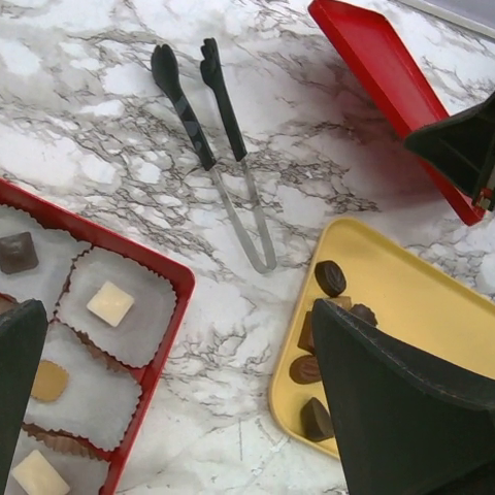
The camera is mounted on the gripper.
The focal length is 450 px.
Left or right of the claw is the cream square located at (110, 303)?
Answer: Left.
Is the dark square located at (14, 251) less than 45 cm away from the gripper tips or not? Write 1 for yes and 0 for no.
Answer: 1
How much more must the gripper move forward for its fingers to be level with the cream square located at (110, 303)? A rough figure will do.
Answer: 11 cm.
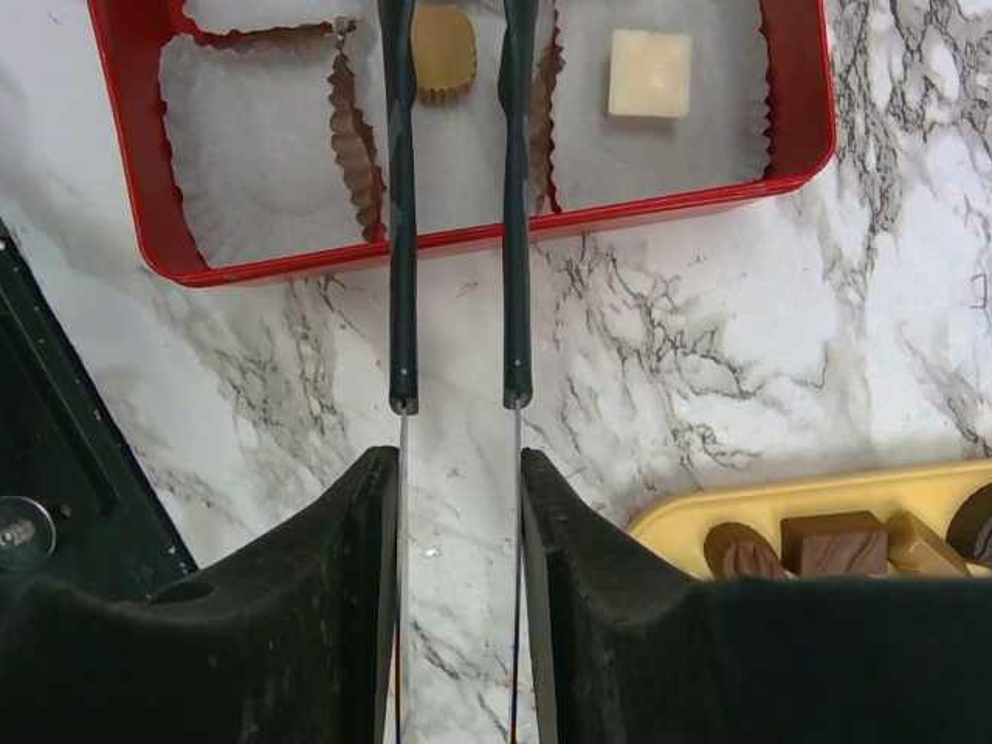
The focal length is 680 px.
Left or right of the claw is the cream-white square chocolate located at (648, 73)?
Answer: Right.
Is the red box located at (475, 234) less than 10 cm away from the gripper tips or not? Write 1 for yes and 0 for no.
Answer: 1
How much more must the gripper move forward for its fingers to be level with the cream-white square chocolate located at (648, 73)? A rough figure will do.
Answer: 14 cm.
